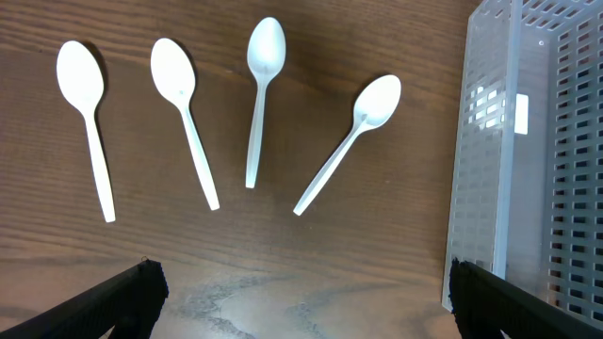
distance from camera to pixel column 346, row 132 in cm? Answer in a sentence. The distance between the camera and pixel column 346, row 132 comes out to 31.1 centimeters.
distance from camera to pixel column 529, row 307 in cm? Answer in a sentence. The distance between the camera and pixel column 529, row 307 comes out to 6.4 centimeters.
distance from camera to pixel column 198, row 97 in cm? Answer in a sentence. The distance between the camera and pixel column 198, row 97 comes out to 30.1 centimeters.
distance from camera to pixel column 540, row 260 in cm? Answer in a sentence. The distance between the camera and pixel column 540, row 260 comes out to 31.1 centimeters.
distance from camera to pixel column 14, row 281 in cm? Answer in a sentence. The distance between the camera and pixel column 14, row 281 comes out to 26.2 centimeters.
